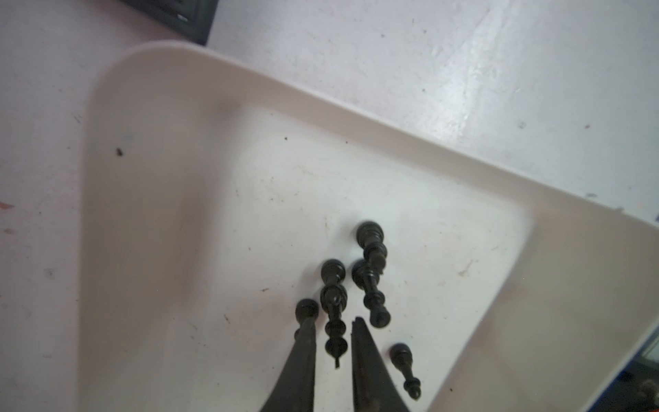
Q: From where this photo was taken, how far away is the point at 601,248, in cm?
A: 8.8 centimetres from the camera.
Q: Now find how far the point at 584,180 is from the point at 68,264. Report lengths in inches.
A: Roughly 10.0 inches in a straight line.
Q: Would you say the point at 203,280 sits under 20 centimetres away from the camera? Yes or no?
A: Yes
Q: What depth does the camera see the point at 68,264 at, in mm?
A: 116 millimetres.
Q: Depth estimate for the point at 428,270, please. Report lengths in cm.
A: 11.6 centimetres or so.
